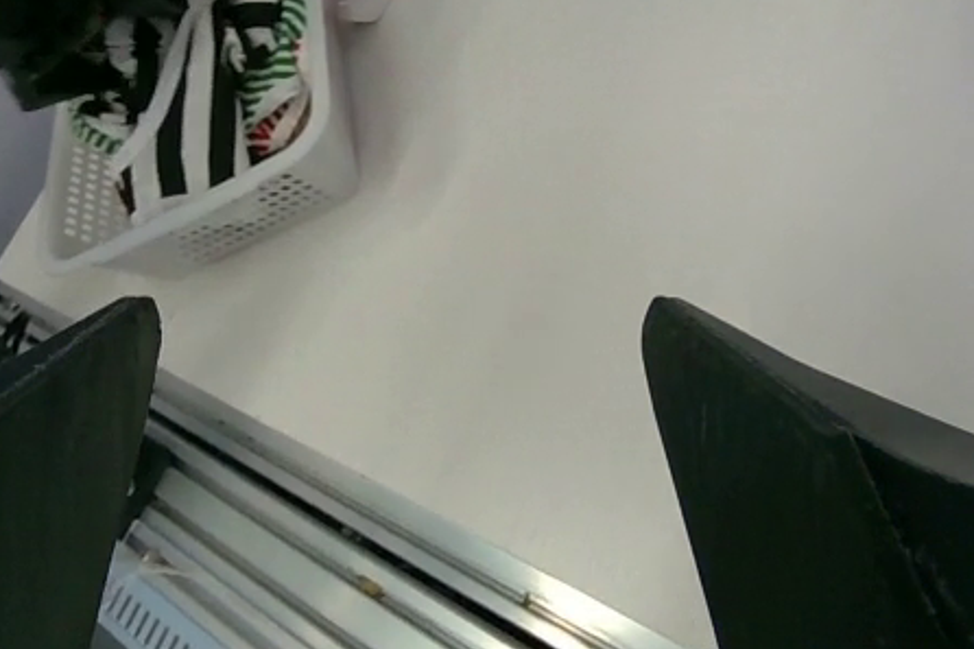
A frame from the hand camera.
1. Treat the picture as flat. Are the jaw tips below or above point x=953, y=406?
Above
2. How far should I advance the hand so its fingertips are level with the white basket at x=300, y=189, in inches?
12.1 in
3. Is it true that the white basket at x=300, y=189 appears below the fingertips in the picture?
No
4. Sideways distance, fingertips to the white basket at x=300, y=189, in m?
Left by 0.071 m
